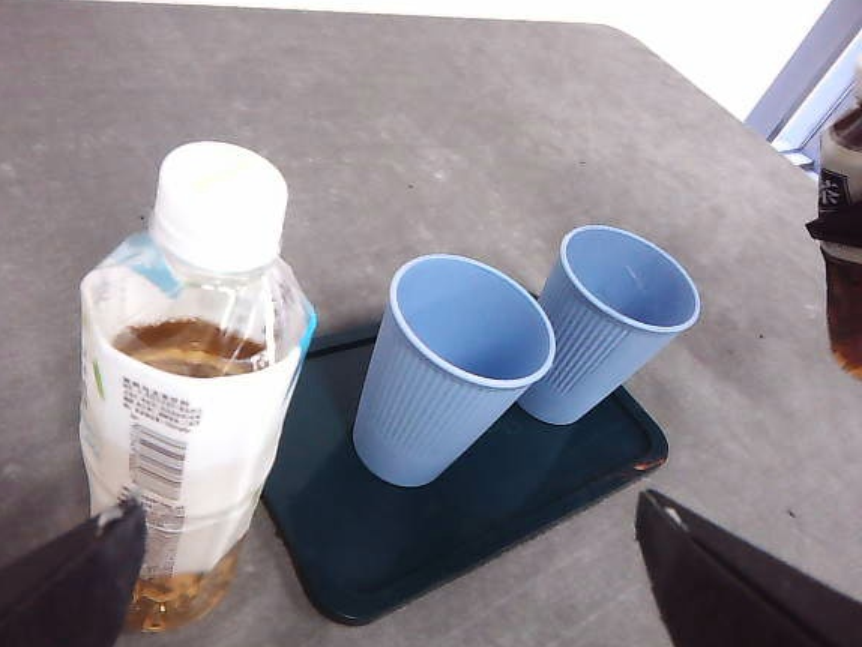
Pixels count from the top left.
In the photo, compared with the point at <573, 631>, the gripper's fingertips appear higher.
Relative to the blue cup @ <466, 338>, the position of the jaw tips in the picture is lower.
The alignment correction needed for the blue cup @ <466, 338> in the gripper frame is 4 centimeters to the right and 5 centimeters down.
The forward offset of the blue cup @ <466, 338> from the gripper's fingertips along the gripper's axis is 24 centimeters.
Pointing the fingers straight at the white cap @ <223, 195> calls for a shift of 4 centimeters to the left and 5 centimeters up.
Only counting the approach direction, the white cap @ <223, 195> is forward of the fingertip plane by 6 centimeters.
